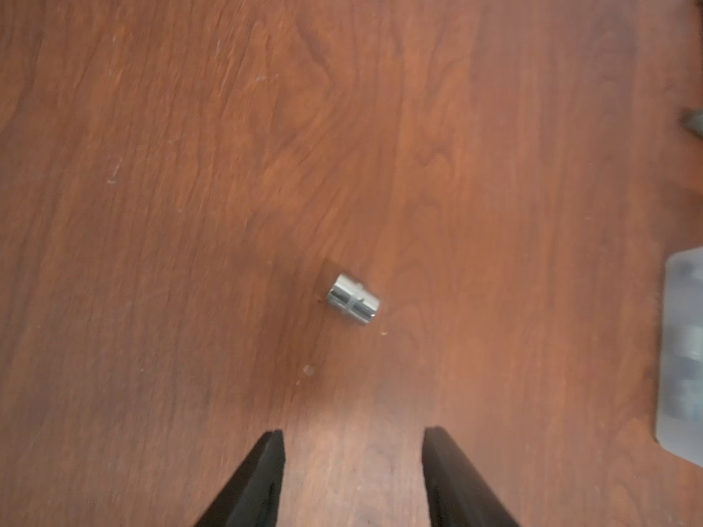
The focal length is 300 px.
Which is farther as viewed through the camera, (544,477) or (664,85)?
(664,85)

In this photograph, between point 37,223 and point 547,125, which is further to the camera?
point 547,125

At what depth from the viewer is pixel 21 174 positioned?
136 millimetres

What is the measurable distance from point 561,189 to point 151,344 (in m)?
0.263

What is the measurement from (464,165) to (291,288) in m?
0.130

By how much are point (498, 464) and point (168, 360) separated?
0.623 feet

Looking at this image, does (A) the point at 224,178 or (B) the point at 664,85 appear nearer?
(A) the point at 224,178

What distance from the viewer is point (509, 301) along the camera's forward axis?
0.185 metres

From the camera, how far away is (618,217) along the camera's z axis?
0.700 feet

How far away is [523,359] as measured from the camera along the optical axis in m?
0.182

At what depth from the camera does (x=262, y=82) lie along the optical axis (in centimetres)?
16.5

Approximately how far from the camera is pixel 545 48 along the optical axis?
21.6 cm

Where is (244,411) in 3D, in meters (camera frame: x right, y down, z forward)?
(-0.052, 0.068, 0.144)

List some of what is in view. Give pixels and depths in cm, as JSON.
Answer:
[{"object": "socket", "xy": [353, 299], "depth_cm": 14.5}, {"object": "desktop", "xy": [122, 228], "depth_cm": 14.2}]

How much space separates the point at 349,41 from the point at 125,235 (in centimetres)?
16.0

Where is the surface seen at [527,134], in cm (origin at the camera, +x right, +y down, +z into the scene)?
(12.2, -8.3, 20.3)

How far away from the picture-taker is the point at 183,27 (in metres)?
0.159

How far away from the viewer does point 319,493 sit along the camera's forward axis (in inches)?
5.79
